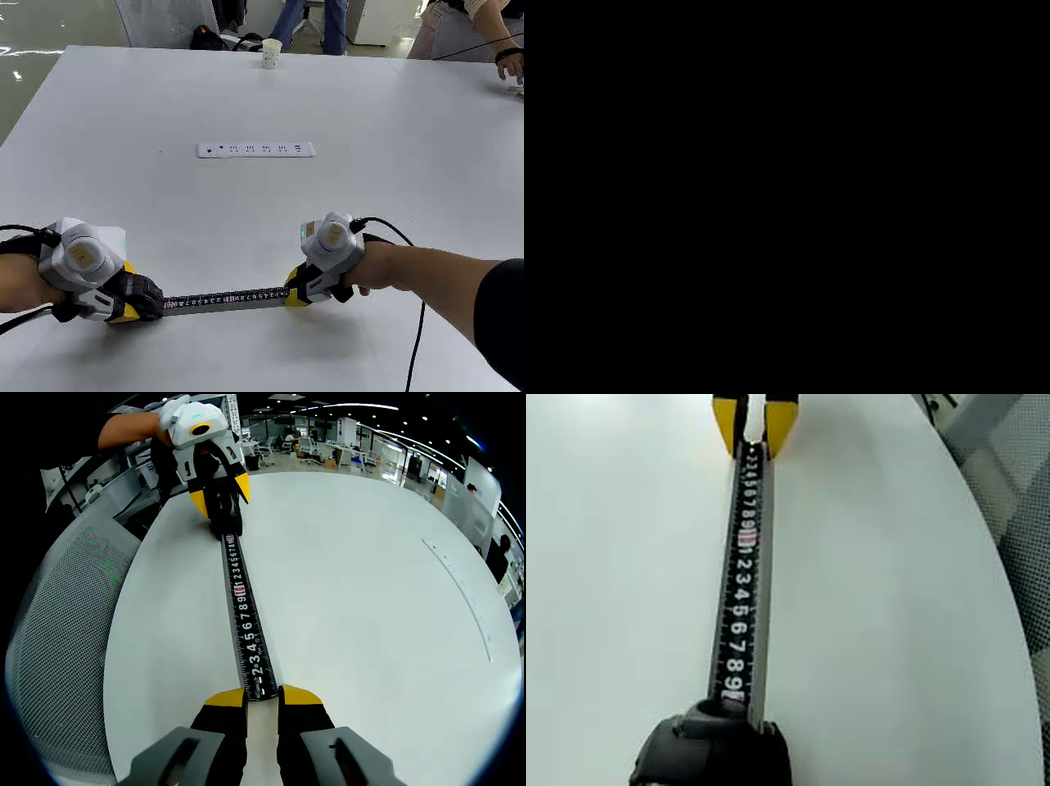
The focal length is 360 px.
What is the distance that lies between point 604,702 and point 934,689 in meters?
0.179

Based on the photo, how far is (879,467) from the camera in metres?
0.301

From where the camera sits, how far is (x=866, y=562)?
23.3cm

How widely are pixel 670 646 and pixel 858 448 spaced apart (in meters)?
0.247

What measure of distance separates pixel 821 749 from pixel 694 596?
4.31 inches

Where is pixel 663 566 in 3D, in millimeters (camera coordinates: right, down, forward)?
(-76, -16, 214)

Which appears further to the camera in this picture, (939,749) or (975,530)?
(975,530)

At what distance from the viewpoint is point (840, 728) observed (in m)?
0.169

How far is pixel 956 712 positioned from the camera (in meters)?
0.180

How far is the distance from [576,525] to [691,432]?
143mm

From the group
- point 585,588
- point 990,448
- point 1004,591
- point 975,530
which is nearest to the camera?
point 585,588

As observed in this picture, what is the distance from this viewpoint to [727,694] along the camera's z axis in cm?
16.7

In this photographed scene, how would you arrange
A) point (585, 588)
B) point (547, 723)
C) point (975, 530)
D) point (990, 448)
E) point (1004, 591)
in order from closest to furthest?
point (547, 723) → point (585, 588) → point (1004, 591) → point (975, 530) → point (990, 448)

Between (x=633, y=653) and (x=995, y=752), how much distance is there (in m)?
0.214

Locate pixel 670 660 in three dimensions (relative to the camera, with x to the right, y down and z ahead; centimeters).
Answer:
(-6.1, 3.6, 17.9)

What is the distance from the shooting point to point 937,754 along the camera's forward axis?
0.166m

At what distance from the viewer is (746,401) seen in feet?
0.854

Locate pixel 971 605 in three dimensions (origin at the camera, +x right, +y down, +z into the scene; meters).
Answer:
(0.127, 0.007, 0.225)

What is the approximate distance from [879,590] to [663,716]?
0.478 feet

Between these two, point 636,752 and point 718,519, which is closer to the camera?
point 636,752

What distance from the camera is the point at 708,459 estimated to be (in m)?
0.283

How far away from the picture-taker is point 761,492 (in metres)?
0.247

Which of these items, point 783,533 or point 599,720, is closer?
point 599,720
